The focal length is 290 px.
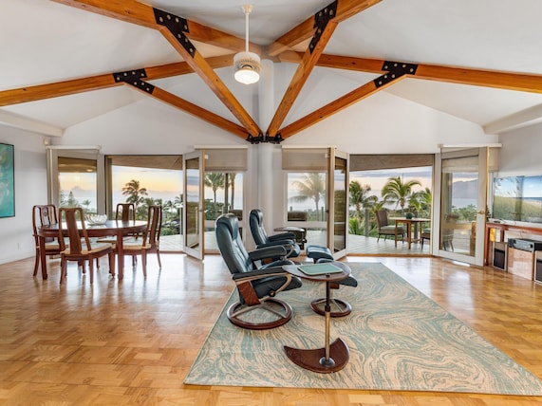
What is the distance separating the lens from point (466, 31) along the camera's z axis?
3015 mm

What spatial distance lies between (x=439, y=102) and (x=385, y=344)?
463cm

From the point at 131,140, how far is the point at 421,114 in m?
5.81

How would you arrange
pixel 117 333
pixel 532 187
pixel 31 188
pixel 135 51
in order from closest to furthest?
pixel 117 333
pixel 135 51
pixel 532 187
pixel 31 188

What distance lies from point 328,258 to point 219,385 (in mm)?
2106

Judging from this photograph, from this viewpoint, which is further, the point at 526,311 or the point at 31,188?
the point at 31,188

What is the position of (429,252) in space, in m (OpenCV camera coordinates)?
(3.34, 1.05, 6.16)

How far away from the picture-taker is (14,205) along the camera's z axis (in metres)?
5.43

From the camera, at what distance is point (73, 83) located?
426 cm

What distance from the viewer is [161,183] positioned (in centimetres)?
925

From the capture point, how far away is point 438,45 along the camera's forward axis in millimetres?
3371

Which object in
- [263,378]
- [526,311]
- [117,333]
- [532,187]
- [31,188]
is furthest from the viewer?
[31,188]

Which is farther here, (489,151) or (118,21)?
(489,151)

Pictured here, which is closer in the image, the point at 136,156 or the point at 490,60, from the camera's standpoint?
the point at 490,60

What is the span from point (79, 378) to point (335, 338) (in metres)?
1.97

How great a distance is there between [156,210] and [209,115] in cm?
202

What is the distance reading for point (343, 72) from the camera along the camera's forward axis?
204 inches

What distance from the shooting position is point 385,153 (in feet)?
19.0

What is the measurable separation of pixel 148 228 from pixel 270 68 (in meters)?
3.27

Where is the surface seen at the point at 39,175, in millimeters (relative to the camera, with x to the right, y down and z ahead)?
(-4628, -540, 5910)

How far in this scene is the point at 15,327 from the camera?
281cm

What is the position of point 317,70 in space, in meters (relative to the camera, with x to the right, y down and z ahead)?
(0.82, -2.34, 5.19)

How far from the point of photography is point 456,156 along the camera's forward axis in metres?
5.49
